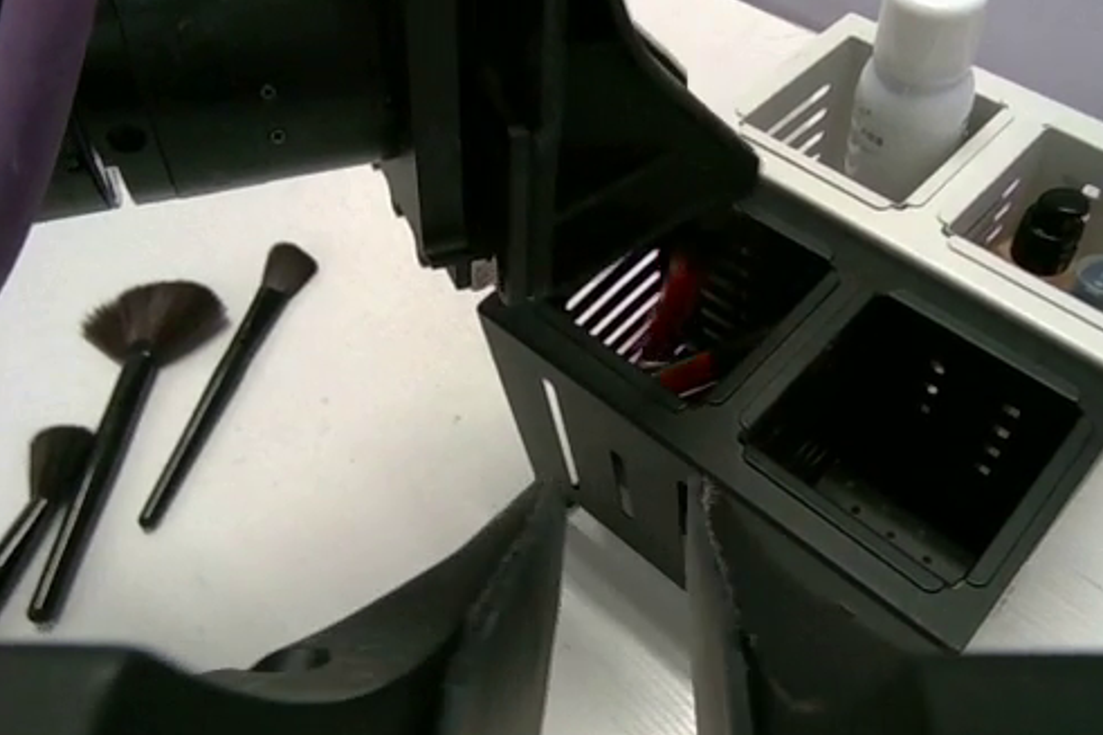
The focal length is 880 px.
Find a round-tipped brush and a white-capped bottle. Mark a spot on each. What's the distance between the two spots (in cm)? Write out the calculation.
Round-tipped brush: pixel (288, 273), depth ≈ 48.2 cm
White-capped bottle: pixel (917, 82), depth ≈ 31.3 cm
Gap in the image plane ≈ 30.0 cm
Depth gap = 48.2 − 31.3 = 16.9 cm
Total distance = √(gap in the image plane² + depth gap²) = √(30.0² + 16.9²) = 34.4 cm
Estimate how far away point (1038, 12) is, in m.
0.498
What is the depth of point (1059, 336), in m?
0.281
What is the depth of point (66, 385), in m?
0.457
